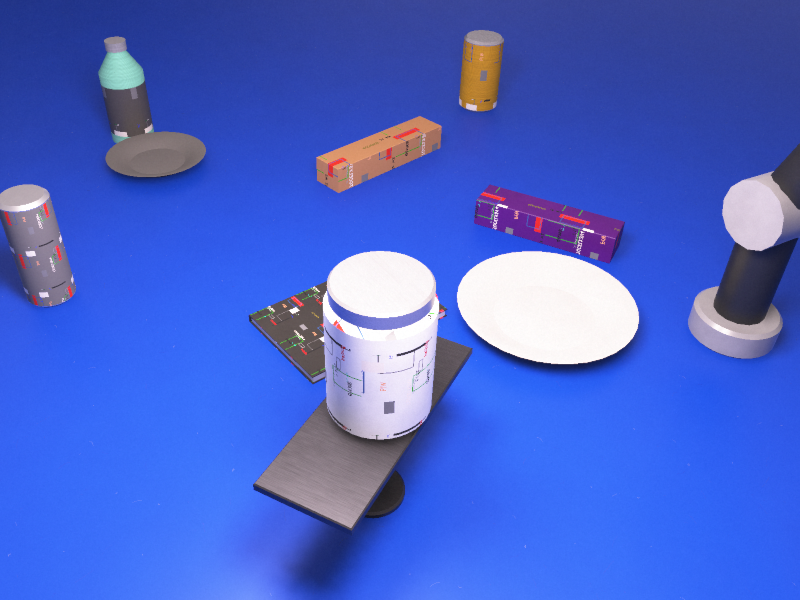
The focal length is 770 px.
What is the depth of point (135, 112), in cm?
116.3
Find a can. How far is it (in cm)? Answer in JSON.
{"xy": [36, 245], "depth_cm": 82.3}
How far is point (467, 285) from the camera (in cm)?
90.0
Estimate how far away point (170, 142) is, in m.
1.183
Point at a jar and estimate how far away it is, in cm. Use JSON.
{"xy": [380, 343], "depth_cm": 52.9}
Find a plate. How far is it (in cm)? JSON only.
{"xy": [548, 307], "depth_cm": 90.0}
